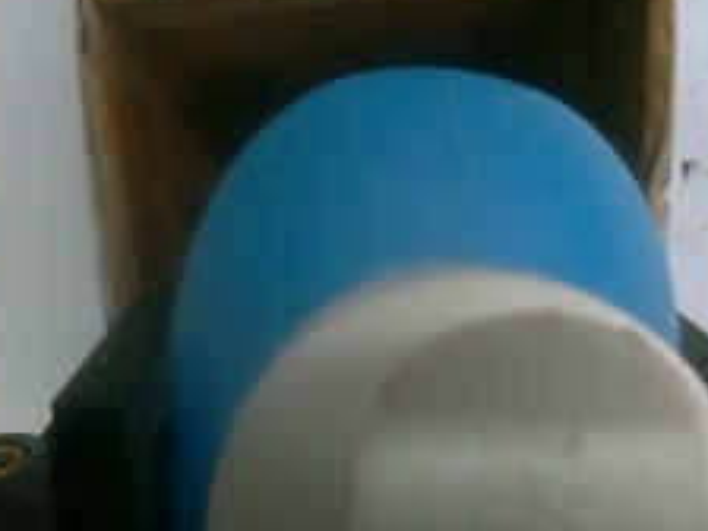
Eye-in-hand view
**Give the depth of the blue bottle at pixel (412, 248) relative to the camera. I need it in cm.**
Approx. 7.0 cm

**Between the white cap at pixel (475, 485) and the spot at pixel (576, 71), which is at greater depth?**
The spot at pixel (576, 71)

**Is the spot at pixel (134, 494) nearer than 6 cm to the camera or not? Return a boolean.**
False

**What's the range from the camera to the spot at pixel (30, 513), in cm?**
Approx. 6.0 cm

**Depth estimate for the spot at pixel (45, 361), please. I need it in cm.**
Approx. 28.3 cm

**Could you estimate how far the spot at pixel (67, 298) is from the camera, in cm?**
Approx. 28.3 cm

